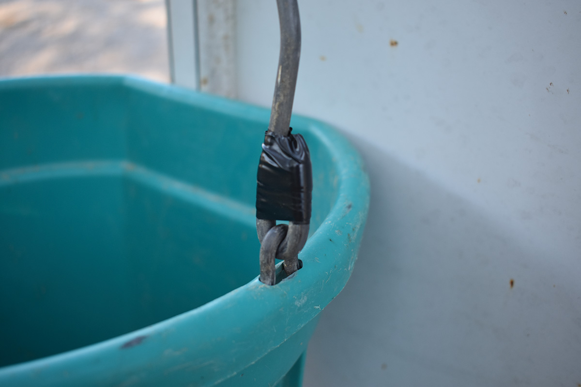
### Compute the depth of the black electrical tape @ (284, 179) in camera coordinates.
around 242 mm

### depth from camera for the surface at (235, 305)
around 261 mm

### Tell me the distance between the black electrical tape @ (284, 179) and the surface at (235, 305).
around 58 mm

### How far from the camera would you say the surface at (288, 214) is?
around 247 mm

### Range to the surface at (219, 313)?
around 257 mm

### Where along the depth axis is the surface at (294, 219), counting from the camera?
around 246 mm

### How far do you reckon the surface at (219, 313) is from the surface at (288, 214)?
around 50 mm

